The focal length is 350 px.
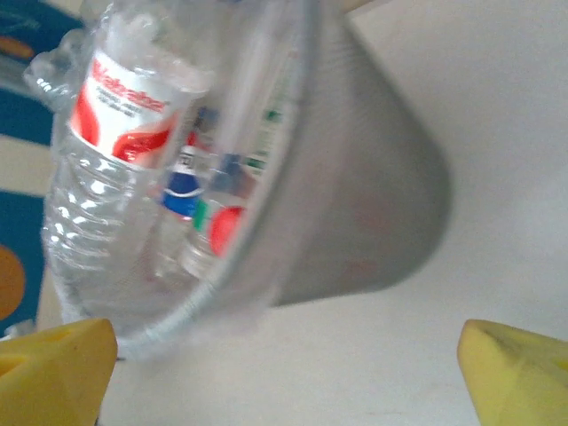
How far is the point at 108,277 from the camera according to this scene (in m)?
0.228

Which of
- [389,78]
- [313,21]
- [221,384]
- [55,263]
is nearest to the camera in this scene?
[313,21]

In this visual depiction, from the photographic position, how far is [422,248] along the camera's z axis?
31.5cm

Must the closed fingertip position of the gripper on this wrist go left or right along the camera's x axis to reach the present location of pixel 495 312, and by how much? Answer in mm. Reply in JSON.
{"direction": "right", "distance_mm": 188}

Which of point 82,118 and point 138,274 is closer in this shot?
point 82,118

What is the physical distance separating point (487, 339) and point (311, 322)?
0.365 meters

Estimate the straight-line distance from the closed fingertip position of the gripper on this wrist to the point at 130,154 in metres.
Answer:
0.135

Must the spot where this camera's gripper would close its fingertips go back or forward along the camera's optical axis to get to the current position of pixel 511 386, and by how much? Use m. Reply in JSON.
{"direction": "back", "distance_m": 0.020}

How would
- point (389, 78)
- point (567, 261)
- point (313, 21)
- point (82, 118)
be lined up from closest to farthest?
1. point (313, 21)
2. point (82, 118)
3. point (567, 261)
4. point (389, 78)

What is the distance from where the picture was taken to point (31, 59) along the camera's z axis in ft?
2.198

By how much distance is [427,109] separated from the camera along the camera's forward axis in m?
0.379

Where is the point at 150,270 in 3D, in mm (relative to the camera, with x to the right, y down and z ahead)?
(-90, 39, 238)

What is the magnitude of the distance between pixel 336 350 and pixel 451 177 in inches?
8.97

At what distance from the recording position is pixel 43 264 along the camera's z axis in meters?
0.732

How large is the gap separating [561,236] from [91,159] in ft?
1.154

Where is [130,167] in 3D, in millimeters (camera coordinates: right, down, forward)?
(-81, -25, 187)

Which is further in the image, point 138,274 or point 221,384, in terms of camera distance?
point 221,384

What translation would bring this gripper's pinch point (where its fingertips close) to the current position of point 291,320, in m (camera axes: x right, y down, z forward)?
(0.011, 0.106, 0.357)

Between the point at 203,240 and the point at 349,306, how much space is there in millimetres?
254

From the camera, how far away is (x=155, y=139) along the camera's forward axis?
0.589ft

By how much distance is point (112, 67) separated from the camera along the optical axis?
161 millimetres

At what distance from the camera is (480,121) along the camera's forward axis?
0.341 metres

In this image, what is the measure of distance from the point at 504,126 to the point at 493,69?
6.2 centimetres

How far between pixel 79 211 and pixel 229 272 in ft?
0.436

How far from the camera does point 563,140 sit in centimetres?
29.5

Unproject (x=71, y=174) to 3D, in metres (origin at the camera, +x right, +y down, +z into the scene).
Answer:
(-0.123, -0.023, 0.202)

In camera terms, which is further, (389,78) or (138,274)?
(389,78)
